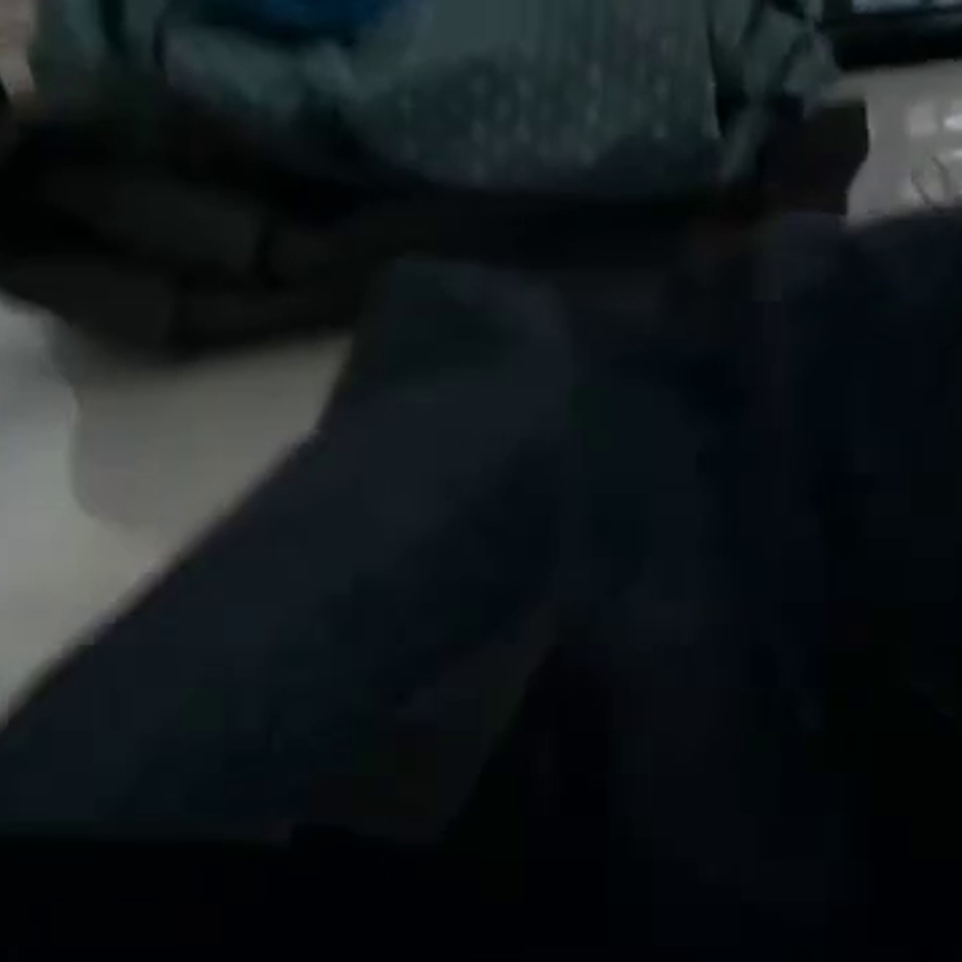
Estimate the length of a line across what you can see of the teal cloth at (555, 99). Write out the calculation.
Physical span ≈ 20.7 cm
Edge pixels: (90, 99), (820, 99)
Span in the image = 820 − 90 = 730 px
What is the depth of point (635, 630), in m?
0.117
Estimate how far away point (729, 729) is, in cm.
10.6
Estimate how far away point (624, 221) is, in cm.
25.1
